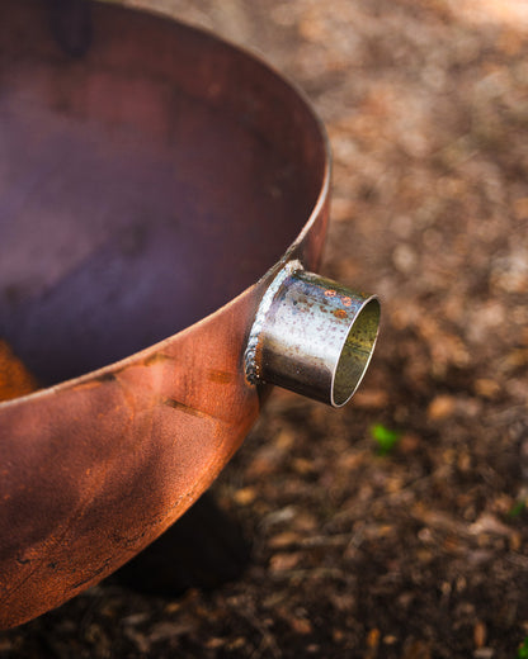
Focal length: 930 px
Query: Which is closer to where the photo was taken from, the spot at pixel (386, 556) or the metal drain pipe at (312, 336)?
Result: the metal drain pipe at (312, 336)
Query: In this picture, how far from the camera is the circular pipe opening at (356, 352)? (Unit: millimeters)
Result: roughly 432 mm
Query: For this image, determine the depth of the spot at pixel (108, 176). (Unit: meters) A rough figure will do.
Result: roughly 0.62 m
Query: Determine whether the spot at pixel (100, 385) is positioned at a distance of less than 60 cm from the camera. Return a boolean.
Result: true
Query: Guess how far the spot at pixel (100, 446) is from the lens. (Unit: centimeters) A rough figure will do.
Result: roughly 35 cm
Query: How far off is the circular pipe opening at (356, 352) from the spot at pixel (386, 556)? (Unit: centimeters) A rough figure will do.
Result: roughly 23 cm
